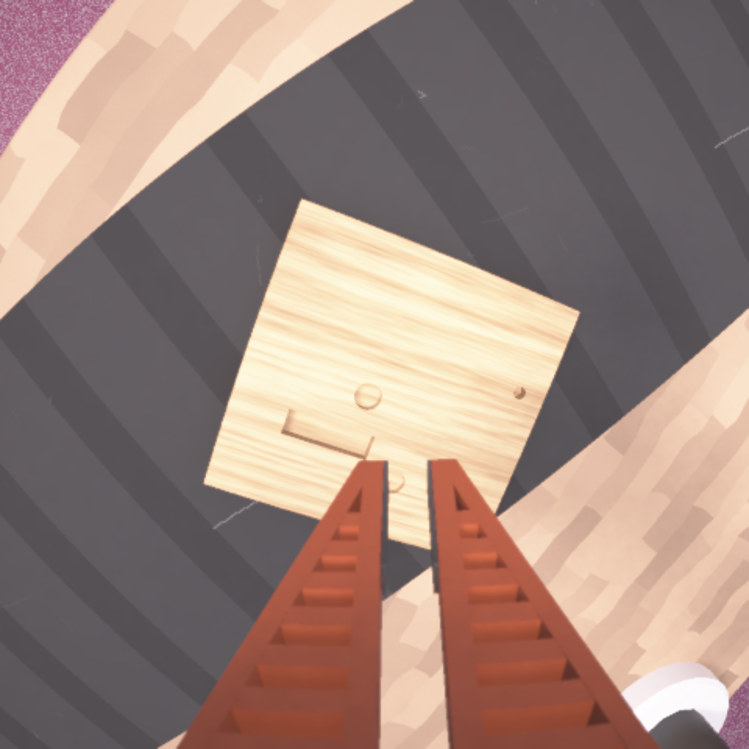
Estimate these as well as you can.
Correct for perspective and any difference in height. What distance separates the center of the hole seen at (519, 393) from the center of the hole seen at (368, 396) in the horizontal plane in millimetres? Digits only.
64

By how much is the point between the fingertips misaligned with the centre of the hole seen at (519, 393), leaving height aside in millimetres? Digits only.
76

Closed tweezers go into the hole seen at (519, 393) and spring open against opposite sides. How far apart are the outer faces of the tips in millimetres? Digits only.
6

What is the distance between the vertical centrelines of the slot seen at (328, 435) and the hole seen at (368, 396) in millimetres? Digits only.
23

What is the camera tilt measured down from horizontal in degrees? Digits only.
75

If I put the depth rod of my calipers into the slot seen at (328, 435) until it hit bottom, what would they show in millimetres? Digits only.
7

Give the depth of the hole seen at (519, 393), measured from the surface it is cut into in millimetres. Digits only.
5

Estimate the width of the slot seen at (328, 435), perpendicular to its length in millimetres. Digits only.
11

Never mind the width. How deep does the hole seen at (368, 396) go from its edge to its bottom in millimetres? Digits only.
5

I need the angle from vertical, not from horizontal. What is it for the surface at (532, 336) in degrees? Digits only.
90

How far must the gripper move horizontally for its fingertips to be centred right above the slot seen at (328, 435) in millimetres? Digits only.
37

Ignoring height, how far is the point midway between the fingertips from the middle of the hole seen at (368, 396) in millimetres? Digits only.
23

